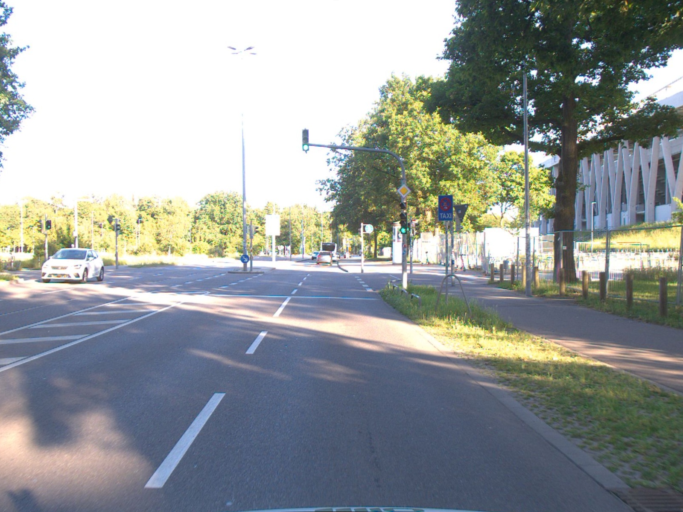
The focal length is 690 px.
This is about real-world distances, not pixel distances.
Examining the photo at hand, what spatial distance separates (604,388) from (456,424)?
6.91ft

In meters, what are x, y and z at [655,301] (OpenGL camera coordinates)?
(7.71, -1.07, -17.03)

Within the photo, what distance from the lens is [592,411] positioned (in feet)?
22.3

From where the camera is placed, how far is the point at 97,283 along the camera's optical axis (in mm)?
28343

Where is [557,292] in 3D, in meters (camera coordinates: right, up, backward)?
(6.81, -1.11, -21.85)

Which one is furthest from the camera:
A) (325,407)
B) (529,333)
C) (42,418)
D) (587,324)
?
(587,324)

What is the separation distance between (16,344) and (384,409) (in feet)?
22.5

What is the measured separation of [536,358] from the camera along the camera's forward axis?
32.9 ft

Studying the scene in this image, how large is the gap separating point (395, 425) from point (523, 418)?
132 cm

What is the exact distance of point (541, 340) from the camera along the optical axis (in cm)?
1196

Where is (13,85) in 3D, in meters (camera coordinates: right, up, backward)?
(-14.05, 6.96, -29.31)

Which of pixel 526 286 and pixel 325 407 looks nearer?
pixel 325 407

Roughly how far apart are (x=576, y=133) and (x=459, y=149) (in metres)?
45.7

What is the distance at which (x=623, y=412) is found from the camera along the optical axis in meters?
6.64

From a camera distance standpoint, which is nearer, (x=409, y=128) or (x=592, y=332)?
(x=592, y=332)

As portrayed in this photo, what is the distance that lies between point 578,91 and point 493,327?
44.2 feet

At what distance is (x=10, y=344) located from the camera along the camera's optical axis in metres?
10.8

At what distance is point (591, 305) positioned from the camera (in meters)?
18.1

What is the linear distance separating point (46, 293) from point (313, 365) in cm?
1584

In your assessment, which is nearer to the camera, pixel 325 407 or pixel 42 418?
pixel 42 418

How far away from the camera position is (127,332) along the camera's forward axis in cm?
1280

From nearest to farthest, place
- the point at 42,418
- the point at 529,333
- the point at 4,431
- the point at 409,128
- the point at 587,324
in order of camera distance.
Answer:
the point at 4,431
the point at 42,418
the point at 529,333
the point at 587,324
the point at 409,128

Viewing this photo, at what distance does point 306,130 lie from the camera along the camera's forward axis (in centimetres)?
2687
